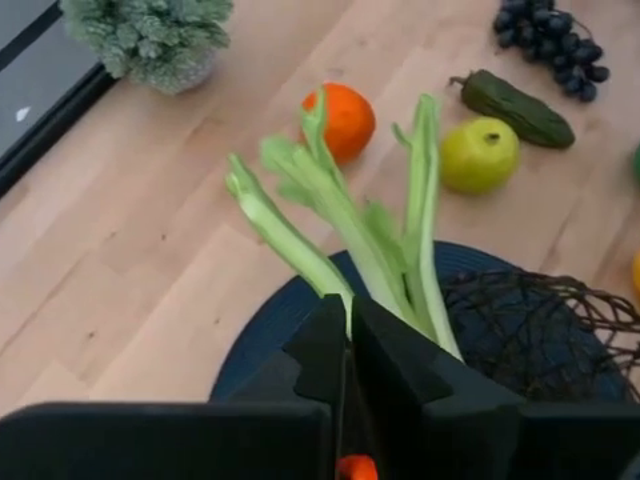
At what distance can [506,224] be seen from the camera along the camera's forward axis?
439 mm

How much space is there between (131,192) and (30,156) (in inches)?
4.52

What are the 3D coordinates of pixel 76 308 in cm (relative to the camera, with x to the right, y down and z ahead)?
(-23.1, 6.5, 40.0)

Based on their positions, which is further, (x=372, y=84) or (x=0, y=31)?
(x=0, y=31)

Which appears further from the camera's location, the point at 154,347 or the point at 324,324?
the point at 154,347

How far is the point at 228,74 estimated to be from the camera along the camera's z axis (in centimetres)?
48.9

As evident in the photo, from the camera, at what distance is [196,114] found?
471 mm

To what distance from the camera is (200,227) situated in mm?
429

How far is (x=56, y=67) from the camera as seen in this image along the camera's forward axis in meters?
1.515

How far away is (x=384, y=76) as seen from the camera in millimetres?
492

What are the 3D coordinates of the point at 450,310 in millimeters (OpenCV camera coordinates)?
(107, 58, 358)

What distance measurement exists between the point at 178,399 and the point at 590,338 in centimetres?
35.7

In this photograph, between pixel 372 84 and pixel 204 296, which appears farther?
pixel 372 84

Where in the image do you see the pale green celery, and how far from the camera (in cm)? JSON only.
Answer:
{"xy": [410, 199], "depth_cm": 28.6}

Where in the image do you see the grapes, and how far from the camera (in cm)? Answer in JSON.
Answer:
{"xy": [550, 40], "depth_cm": 47.4}

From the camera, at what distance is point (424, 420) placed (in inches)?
2.28

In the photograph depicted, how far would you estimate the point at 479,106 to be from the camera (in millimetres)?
467

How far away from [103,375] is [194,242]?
5.77 inches

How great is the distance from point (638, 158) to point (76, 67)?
5.560 feet
